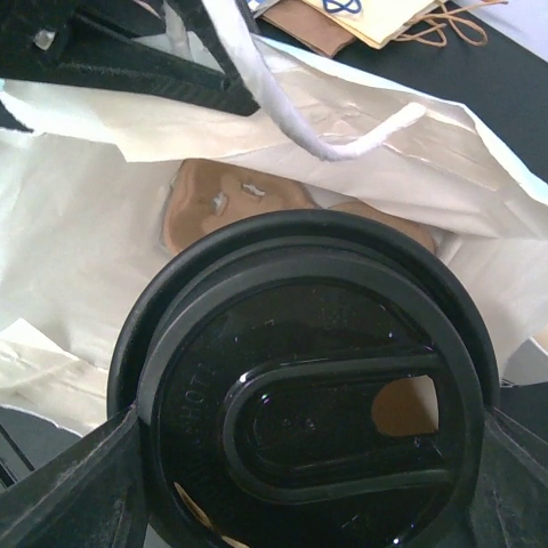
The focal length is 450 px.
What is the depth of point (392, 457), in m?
0.09
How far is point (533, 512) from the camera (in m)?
0.07
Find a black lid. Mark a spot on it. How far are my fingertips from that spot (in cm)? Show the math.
Where the fingertips would meet: at (308, 430), depth ≈ 9.6 cm
Black lid: at (263, 345), depth ≈ 9.0 cm
Ahead = object depth - fingertip depth = 9.0 - 9.6 = -0.6 cm
Right of the fingertips ≈ -0.9 cm
Down from the fingertips ≈ -1.9 cm
Total distance = sqrt(ahead^2 + right^2 + down^2) = sqrt((-0.6)^2 + (-0.9)^2 + (-1.9)^2) = 2.2 cm
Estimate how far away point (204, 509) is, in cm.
9.1
